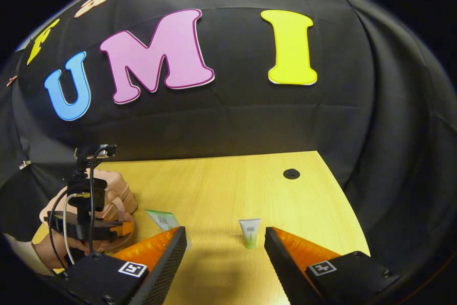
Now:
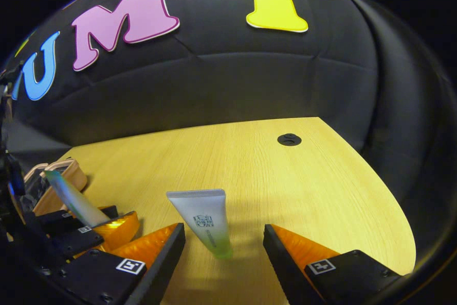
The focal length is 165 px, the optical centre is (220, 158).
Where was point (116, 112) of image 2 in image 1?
[154, 141]
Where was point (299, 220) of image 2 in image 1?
[291, 229]
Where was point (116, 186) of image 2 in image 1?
[166, 205]
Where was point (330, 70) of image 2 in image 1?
[329, 115]
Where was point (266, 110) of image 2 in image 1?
[276, 147]
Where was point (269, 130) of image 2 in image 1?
[278, 165]
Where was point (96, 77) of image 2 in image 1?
[137, 111]
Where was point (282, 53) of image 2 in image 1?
[292, 104]
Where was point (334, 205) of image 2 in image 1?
[313, 221]
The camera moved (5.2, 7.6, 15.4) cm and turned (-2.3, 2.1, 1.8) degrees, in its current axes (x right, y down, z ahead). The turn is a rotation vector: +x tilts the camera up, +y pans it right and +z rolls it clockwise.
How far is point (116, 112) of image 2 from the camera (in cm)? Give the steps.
Same point in image 1: (154, 141)
Lens distortion: too large to triangulate
Depth by eye: about 43.8 cm
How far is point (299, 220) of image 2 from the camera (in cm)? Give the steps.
Same point in image 1: (291, 229)
Lens distortion: too large to triangulate
Depth by eye: about 18.4 cm
